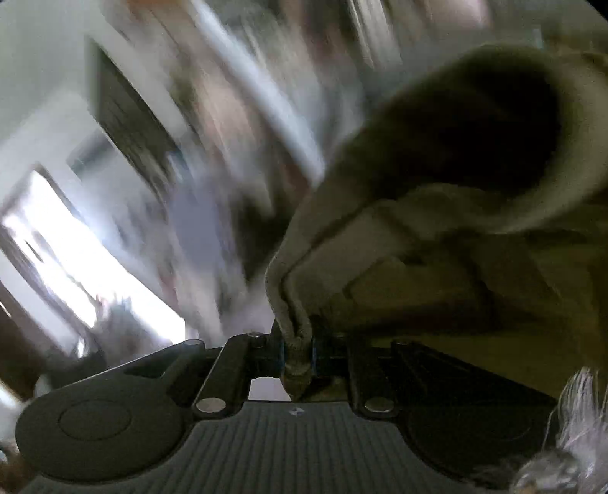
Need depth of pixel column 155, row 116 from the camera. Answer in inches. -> 50.5 inches.
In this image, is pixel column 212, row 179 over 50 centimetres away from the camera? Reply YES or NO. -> YES.
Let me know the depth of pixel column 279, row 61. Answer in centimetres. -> 42.3 centimetres.
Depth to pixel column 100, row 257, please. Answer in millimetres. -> 2446 millimetres.
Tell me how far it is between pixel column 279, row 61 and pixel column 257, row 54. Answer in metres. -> 0.056 metres.
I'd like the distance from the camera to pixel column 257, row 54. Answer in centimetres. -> 43.7 centimetres.
